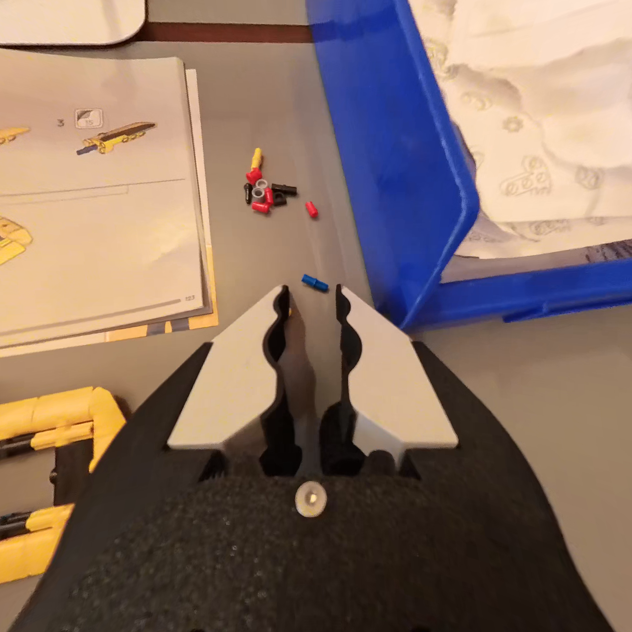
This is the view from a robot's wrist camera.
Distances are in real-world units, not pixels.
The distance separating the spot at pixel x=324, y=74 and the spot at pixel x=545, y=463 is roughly 11 in.
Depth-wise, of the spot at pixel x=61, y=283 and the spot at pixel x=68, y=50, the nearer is the spot at pixel x=61, y=283.
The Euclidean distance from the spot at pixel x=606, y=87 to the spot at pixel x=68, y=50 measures 12 in.
